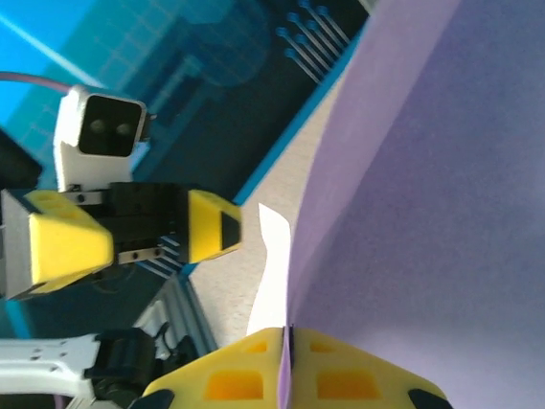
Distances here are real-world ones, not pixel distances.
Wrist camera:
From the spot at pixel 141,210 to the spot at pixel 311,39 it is 64 cm.
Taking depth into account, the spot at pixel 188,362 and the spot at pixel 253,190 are 36 cm apart.
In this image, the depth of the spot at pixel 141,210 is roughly 29 cm.
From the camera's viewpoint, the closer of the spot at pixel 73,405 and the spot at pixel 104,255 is the spot at pixel 104,255.
